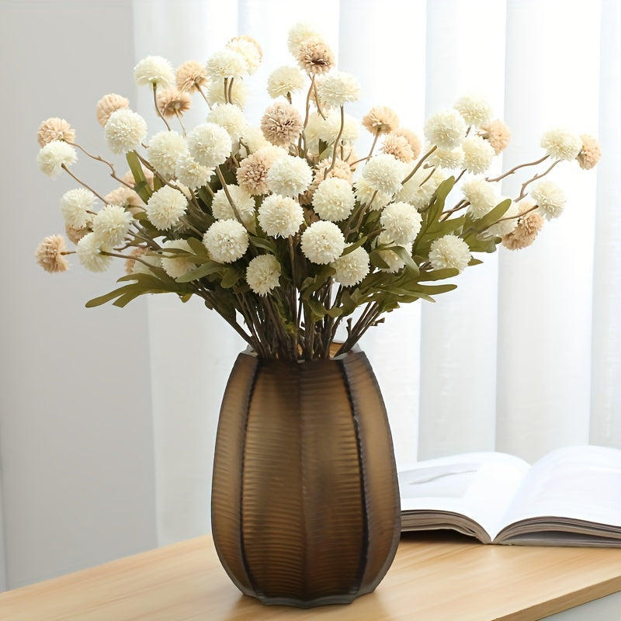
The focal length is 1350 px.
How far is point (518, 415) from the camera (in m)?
1.913
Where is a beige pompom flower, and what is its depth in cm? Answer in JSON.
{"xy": [282, 124], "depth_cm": 119.6}
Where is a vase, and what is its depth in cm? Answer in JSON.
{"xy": [304, 480], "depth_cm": 128.9}
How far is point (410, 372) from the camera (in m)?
1.925
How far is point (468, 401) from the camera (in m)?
1.926
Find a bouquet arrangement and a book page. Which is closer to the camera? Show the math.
Bouquet arrangement: pixel (296, 199), depth ≈ 124.9 cm
Book page: pixel (463, 488), depth ≈ 157.0 cm
Comparison: 124.9 < 157.0
Answer: bouquet arrangement
